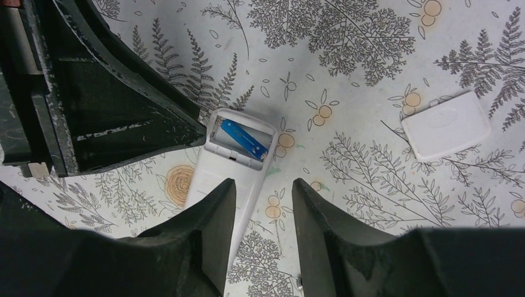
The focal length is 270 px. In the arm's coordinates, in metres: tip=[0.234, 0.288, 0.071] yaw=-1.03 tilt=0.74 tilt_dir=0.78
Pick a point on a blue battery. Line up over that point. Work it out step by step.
Blue battery: at (255, 148)
Going straight down, the gripper lands at: (281, 161)
Error right in the image ≈ -0.017 m
Error up in the image ≈ 0.012 m
Image right, in the arm's axes = (cos(yaw), sin(yaw)) = (cos(-1.03), sin(-1.03)) = (0.515, -0.857)
Image up, in the arm's axes = (-sin(yaw), cos(yaw)) = (0.857, 0.515)
Move = error right × image right + error up × image up = -0.017 × (0.515, -0.857) + 0.012 × (0.857, 0.515) = (0.002, 0.021) m
Goal = tip + move = (0.234, 0.288) + (0.002, 0.021) = (0.236, 0.309) m
Length of the move = √(0.002² + 0.021²) = 0.021 m
Lined up already (within 0.02 m)? 0.021 ≥ 0.02, so no
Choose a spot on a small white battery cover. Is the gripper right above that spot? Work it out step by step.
Small white battery cover: at (449, 127)
Going straight down, the gripper lands at: (281, 161)
Error right in the image ≈ 0.115 m
Error up in the image ≈ 0.029 m
Image right, in the arm's axes = (cos(yaw), sin(yaw)) = (cos(-1.03), sin(-1.03)) = (0.515, -0.857)
Image up, in the arm's axes = (-sin(yaw), cos(yaw)) = (0.857, 0.515)
Move = error right × image right + error up × image up = 0.115 × (0.515, -0.857) + 0.029 × (0.857, 0.515) = (0.084, -0.084) m
Goal = tip + move = (0.234, 0.288) + (0.084, -0.084) = (0.318, 0.204) m
Length of the move = √(0.084² + (-0.084)²) = 0.119 m
Lined up (within 0.02 m)? 0.119 ≥ 0.02, so no
